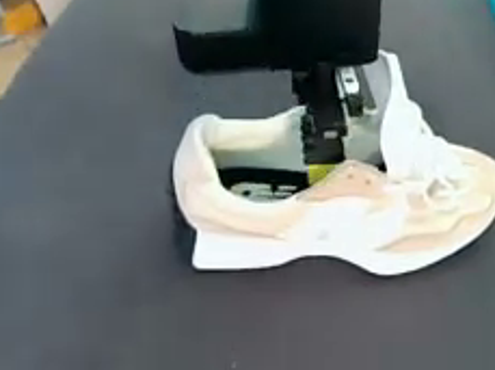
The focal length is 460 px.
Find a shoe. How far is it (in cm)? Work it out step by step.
Location: (400, 217)
Edges: (196, 233), (451, 143)
Apparent span = √((451 - 196)² + (233 - 143)²) = 270 px
Physical span ≈ 21.7 cm
Distance from the camera = focal length × physical span / apparent span = 460 × 21.7 / 270 = 37.0 cm
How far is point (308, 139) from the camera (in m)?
0.295
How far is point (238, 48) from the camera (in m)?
0.222
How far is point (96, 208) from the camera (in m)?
0.387
